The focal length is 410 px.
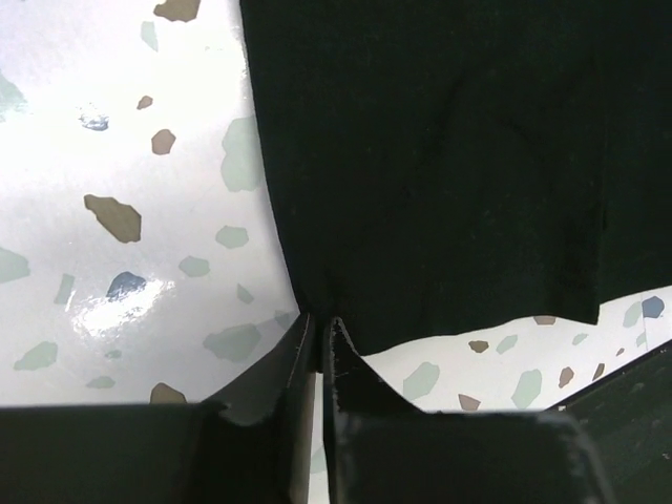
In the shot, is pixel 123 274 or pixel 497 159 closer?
pixel 123 274

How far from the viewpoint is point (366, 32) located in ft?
0.445

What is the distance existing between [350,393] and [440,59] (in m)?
0.120

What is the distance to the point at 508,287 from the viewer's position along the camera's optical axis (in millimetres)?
172

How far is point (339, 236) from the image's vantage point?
148 millimetres

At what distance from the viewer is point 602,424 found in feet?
0.683

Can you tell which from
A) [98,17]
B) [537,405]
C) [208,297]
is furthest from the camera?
[537,405]

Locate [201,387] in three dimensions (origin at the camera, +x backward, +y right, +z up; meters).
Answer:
(-0.150, -0.052, -0.049)

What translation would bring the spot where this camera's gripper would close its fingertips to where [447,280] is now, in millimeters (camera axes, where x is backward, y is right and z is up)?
(-15, 50, 14)

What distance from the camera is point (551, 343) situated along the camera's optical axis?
0.191 m

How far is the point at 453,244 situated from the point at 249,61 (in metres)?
0.098

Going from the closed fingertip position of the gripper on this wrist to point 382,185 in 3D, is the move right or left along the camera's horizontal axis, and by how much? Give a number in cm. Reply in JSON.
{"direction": "right", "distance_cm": 2.3}

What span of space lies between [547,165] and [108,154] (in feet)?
0.524

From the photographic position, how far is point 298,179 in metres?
0.140

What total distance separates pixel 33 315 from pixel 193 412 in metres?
0.129

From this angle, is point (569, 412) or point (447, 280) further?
point (569, 412)

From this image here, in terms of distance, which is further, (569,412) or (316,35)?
(569,412)

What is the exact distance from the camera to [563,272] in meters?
0.176

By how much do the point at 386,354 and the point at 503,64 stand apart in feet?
0.393

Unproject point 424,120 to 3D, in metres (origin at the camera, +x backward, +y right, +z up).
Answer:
(-0.148, 0.030, 0.049)

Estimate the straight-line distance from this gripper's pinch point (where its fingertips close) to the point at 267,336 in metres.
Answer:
0.021

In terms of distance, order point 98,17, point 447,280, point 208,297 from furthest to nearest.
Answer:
point 447,280 → point 208,297 → point 98,17

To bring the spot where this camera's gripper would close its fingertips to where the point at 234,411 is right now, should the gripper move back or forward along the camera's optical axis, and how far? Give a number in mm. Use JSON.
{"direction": "back", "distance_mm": 81}

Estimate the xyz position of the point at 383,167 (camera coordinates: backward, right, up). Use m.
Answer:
(-0.147, 0.015, 0.032)

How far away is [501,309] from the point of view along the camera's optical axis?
17.4 cm

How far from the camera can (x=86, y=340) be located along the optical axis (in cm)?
13.5

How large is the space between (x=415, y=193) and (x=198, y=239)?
0.079 meters
